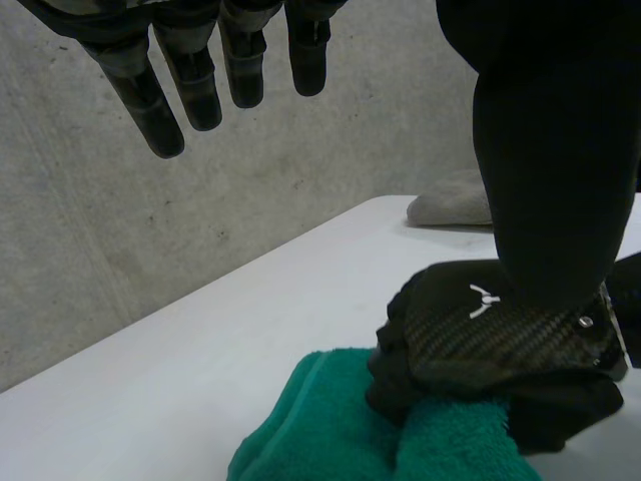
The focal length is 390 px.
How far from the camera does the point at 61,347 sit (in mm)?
597

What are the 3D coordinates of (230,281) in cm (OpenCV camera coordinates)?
(-16.7, 6.8, 72.4)

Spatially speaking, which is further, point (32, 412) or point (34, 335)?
point (34, 335)

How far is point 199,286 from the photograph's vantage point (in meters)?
0.73

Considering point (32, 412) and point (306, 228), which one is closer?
point (32, 412)

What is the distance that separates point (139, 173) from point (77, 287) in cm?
20.3

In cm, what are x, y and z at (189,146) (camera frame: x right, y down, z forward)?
(-23.4, -17.3, 69.7)

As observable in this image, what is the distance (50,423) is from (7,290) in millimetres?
218

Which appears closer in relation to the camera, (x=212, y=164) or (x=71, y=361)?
(x=71, y=361)

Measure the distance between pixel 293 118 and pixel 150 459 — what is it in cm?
67.9

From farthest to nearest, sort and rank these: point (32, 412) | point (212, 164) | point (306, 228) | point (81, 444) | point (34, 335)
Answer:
point (306, 228) → point (212, 164) → point (34, 335) → point (32, 412) → point (81, 444)

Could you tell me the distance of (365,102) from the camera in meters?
0.97

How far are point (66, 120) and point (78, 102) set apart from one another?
3.3 centimetres

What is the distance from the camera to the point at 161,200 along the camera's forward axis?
0.68 metres

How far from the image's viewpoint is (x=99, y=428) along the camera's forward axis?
0.41 metres

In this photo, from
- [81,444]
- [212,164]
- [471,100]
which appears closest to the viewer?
[81,444]

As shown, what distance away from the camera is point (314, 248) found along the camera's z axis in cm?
77.1

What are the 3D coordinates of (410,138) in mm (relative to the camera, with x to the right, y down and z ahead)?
(249, -296, 1105)

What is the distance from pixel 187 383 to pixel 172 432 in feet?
0.24

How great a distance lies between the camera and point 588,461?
0.26 meters

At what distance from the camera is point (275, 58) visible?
0.80m

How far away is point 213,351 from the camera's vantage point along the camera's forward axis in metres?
0.50

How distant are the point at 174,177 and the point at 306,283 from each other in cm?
30.0
